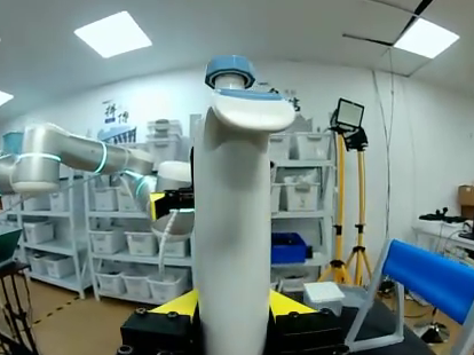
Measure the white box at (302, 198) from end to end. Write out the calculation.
True size ≈ 23.9 cm
Endpoints: (302, 182), (302, 211)
Size in the image = 211 - 182 = 29 px
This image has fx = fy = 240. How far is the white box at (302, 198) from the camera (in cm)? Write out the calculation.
Depth = focal length * true size / size in the image = 240 * 23.9 / 29 = 197.8 cm
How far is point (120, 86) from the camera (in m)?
2.58
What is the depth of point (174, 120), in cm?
210.4
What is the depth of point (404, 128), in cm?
229.0
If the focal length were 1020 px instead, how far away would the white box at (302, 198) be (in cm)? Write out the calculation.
Depth = focal length * true size / size in the image = 1020 * 23.9 / 29 = 840.6 cm
